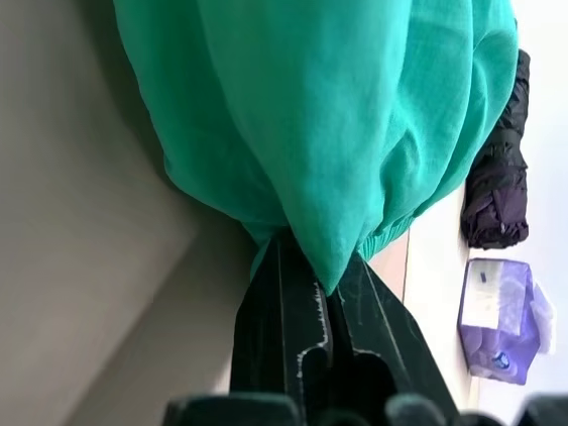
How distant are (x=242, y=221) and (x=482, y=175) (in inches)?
16.22

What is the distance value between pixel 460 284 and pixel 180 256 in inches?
15.48

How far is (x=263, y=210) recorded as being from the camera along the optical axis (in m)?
0.076

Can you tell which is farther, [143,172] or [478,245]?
[478,245]

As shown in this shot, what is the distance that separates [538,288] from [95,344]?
44.4cm

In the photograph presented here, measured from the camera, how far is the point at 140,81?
0.217ft

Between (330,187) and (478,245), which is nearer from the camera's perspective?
(330,187)

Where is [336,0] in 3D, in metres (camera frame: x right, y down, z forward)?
(0.008, -0.034, 0.064)

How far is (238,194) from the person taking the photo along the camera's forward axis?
0.075m

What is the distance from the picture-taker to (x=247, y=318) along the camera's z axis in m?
0.062

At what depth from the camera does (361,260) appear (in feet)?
0.237

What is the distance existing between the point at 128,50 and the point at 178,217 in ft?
0.113

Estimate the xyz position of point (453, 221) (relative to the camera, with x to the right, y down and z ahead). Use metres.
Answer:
(0.160, 0.008, 0.381)

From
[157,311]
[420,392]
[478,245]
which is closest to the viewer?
[420,392]

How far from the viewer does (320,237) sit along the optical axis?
6.5cm

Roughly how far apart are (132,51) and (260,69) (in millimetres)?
21

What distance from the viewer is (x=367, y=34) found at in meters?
0.066

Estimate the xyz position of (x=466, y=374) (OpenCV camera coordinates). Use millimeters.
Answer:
(208, 183, 452)

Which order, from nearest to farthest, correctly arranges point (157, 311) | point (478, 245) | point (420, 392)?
point (420, 392), point (157, 311), point (478, 245)

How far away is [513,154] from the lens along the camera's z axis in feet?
1.405

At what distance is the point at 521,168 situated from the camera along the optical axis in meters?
0.426

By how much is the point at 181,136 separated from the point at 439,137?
56 mm

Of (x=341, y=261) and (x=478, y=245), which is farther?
(x=478, y=245)
